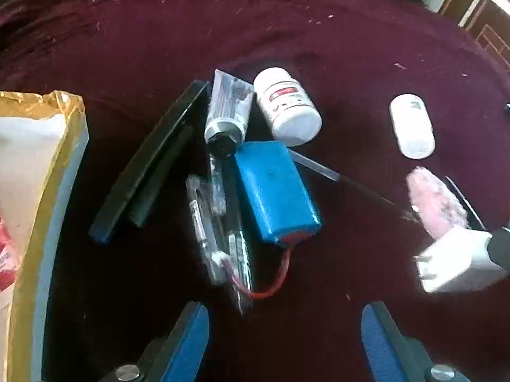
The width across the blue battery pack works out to 4 centimeters.
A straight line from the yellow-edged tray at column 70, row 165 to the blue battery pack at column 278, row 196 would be 12 centimeters long.
